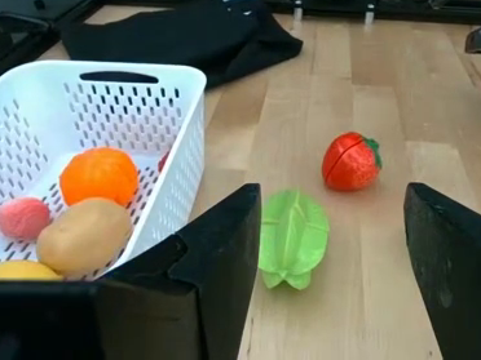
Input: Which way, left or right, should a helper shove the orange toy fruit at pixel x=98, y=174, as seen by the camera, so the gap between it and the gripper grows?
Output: Left
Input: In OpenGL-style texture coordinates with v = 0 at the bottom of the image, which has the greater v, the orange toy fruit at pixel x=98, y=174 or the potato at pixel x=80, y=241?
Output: The orange toy fruit
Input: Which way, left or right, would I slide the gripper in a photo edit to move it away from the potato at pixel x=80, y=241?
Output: Right
